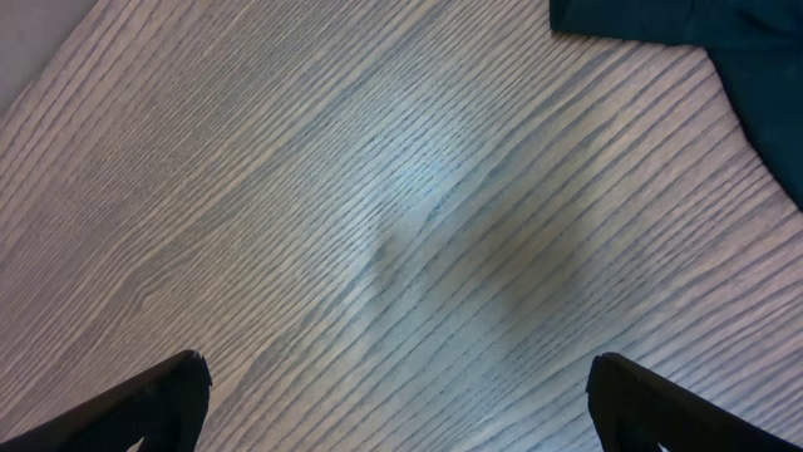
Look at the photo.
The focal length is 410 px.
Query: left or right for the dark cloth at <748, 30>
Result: right
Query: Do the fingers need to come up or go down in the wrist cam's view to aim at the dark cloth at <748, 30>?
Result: up
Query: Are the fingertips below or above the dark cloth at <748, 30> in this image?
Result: below
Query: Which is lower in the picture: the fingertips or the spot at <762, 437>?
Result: the spot at <762, 437>
